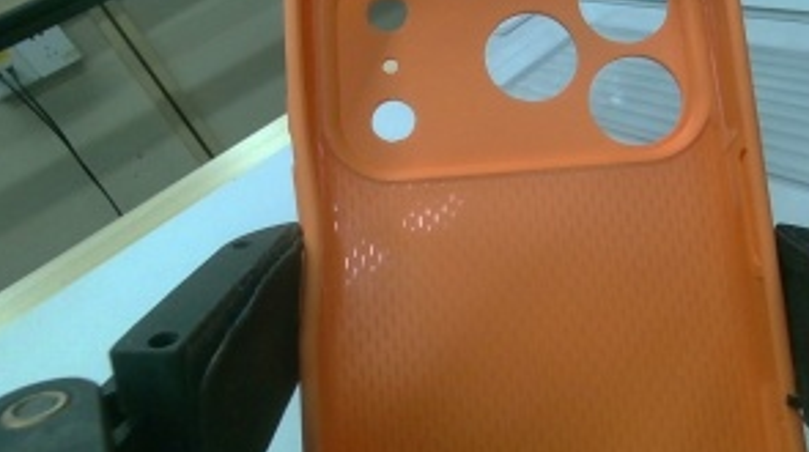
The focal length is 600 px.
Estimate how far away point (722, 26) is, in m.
0.089
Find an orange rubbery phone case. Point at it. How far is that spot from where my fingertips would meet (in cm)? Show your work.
Where the fingertips would meet: at (532, 256), depth ≈ 11.2 cm
Orange rubbery phone case: at (547, 368), depth ≈ 8.7 cm
Forward = object depth - fingertip depth = 8.7 - 11.2 = -2.5 cm
Right of the fingertips ≈ 0.0 cm
Down from the fingertips ≈ 1.5 cm
Distance = √(forward² + right² + down²) = √((-2.5)² + 0.0² + 1.5²) = 2.9 cm
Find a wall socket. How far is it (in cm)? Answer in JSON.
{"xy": [42, 53], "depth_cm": 114.4}
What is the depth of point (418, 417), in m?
0.086
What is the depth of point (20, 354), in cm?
31.0
